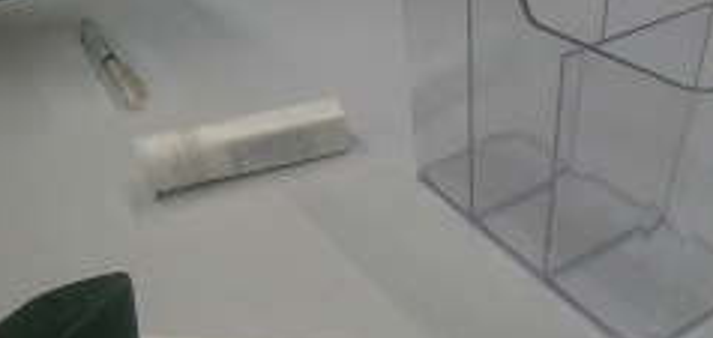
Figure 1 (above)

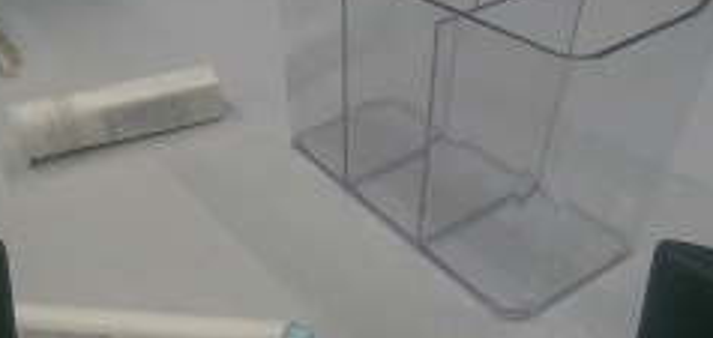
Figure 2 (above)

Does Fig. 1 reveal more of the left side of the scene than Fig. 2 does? Yes.
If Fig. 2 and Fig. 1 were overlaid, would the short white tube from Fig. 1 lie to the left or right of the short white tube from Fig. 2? Right.
